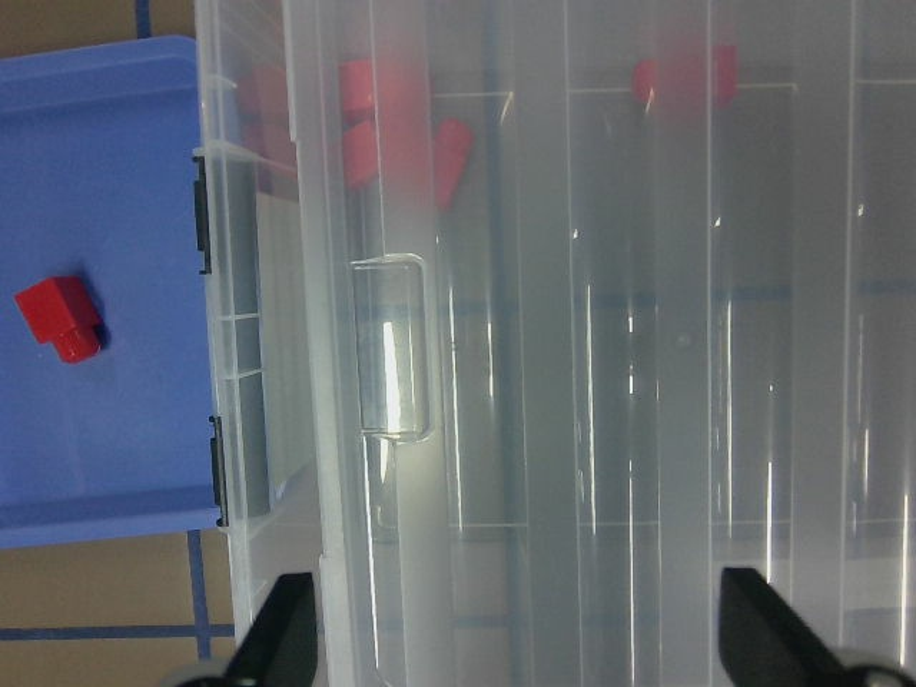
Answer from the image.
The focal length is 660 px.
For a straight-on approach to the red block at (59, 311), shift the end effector 28.7 cm left and 4.8 cm up.
